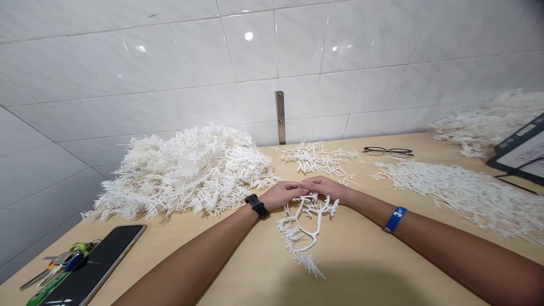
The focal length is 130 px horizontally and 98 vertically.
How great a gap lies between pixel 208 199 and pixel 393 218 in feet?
1.266

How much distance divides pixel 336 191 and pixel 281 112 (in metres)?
0.441

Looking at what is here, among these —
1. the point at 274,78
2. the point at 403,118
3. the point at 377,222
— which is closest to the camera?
the point at 377,222

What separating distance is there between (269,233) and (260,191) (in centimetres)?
13.6

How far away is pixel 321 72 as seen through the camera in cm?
47.3

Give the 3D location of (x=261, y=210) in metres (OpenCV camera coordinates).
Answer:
(-0.010, 0.154, 0.284)

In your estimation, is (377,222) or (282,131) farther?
(282,131)

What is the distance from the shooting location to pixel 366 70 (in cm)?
46.9

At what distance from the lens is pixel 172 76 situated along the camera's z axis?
1.500 feet

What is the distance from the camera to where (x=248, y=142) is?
1.603ft

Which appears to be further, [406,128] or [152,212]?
[406,128]

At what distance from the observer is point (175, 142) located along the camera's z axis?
1.123 feet

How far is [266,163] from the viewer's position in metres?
0.420

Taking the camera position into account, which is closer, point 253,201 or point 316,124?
point 253,201

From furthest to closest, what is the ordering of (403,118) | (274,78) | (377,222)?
(403,118), (274,78), (377,222)

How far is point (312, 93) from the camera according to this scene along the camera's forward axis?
0.525m

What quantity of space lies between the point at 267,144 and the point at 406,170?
0.510 metres

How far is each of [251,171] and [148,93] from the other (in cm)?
54.4

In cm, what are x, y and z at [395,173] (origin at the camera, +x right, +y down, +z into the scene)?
(38.9, 7.5, 40.4)

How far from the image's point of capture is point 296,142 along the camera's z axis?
0.688 metres

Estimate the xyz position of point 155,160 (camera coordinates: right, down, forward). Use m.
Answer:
(-0.319, 0.022, 0.391)

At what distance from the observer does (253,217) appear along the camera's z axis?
0.928 ft

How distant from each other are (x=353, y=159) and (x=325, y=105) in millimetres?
308
